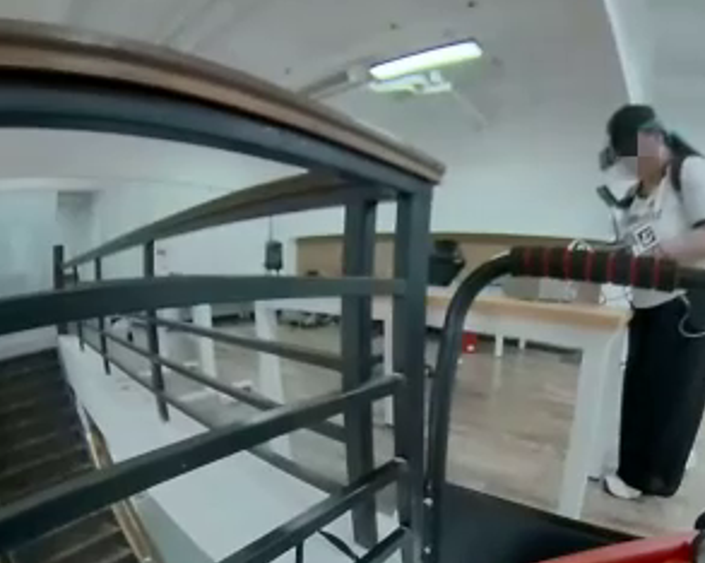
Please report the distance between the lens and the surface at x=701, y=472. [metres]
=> 0.964
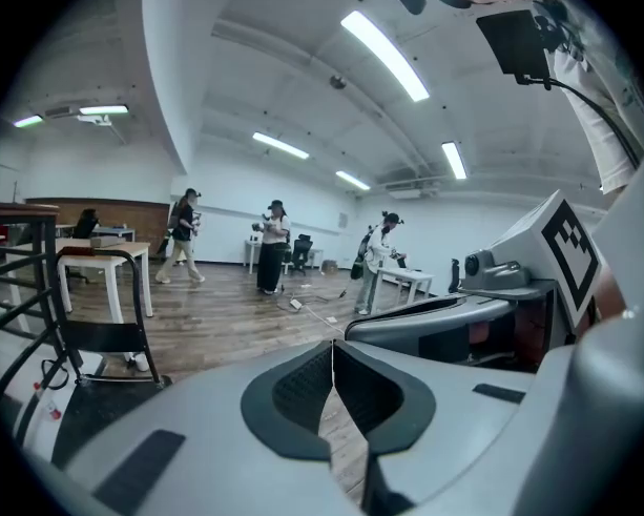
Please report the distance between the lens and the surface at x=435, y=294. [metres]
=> 3.661
